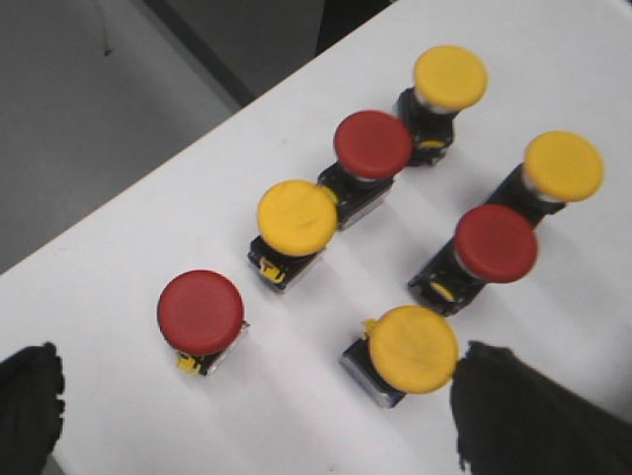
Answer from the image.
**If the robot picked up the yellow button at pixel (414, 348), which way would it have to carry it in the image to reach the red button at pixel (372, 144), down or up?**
up

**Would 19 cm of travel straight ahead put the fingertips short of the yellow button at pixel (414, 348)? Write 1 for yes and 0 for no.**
0

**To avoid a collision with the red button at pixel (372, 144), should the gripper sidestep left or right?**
left

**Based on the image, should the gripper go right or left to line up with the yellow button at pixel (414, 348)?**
right

